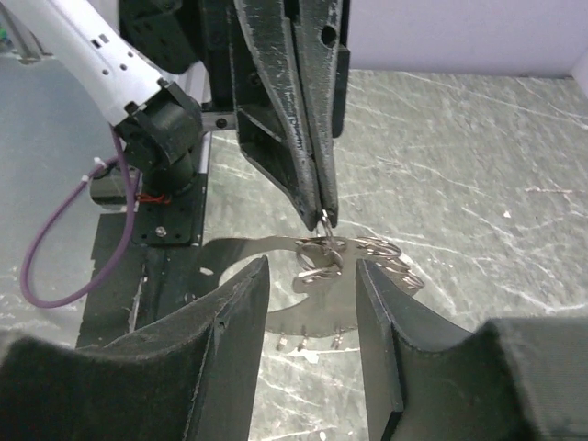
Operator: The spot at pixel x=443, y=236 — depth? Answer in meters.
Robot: Somewhere near 0.539 meters.
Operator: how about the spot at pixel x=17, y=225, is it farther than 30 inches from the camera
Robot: No
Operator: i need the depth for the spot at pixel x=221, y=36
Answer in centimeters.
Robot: Estimated at 18.8 centimeters.
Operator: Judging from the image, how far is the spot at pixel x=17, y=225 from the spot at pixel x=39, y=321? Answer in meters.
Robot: Straight line: 0.136 meters.
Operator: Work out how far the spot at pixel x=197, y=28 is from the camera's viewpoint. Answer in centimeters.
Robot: About 27.6 centimeters from the camera.
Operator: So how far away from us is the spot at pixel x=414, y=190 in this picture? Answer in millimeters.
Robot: Approximately 579 millimeters.
